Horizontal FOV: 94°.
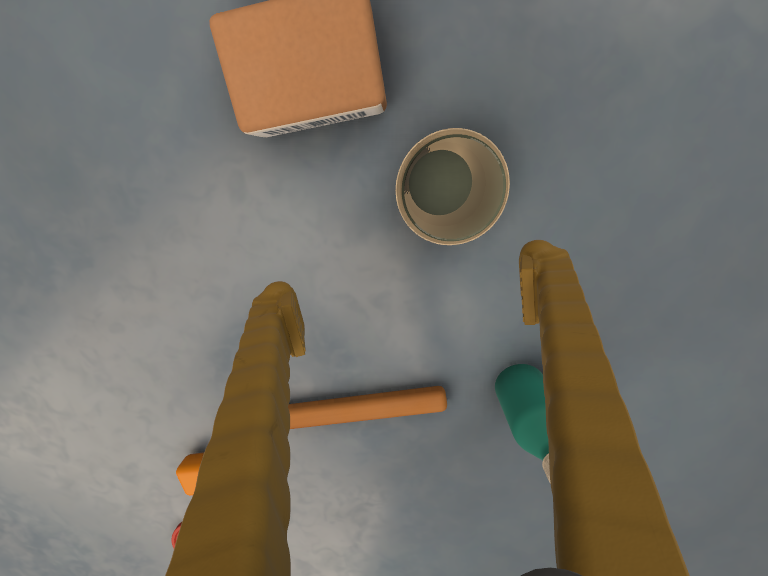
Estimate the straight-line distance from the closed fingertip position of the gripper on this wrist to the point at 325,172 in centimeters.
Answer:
19.4

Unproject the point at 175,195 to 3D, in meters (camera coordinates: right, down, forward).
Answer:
(-0.224, -0.099, 0.382)

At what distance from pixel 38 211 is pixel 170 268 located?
5.99 inches

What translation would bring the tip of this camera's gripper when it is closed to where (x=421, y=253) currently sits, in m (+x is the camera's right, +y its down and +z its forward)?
(0.026, -0.039, 0.156)

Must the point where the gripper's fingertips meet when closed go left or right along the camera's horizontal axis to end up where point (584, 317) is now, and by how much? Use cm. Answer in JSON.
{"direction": "right", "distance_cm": 5.9}

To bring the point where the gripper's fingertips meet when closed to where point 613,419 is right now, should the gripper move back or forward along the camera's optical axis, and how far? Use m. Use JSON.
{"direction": "back", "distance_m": 0.151}

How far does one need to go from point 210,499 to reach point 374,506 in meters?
0.512

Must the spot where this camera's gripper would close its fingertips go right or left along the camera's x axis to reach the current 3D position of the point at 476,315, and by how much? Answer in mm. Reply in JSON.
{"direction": "right", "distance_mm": 92}

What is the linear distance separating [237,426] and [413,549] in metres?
0.569

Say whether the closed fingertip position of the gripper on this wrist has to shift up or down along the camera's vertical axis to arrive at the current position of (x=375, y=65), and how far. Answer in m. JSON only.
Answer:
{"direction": "up", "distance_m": 0.180}

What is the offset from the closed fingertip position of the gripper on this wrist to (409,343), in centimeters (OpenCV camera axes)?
(1.6, 6.5, 19.3)

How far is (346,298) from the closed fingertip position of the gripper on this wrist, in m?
0.187

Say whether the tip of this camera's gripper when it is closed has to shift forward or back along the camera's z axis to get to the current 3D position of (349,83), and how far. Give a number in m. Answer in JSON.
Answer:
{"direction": "forward", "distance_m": 0.056}

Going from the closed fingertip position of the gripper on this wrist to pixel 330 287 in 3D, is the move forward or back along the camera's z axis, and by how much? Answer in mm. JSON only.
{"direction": "forward", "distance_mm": 174}

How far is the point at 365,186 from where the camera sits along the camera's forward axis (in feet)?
1.209

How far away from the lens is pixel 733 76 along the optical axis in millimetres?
321

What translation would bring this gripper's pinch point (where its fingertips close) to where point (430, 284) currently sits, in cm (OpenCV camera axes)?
(3.8, -0.6, 16.7)

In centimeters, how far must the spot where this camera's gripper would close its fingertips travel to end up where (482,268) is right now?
18.5

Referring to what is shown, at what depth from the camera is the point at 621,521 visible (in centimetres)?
6.1

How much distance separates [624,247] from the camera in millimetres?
376
